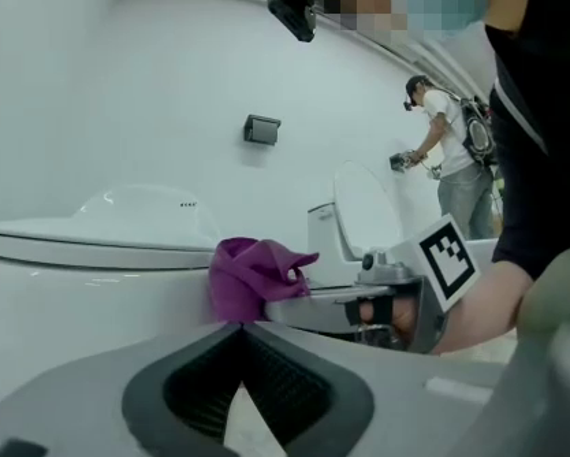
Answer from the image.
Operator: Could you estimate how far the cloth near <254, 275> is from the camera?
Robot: 165mm.
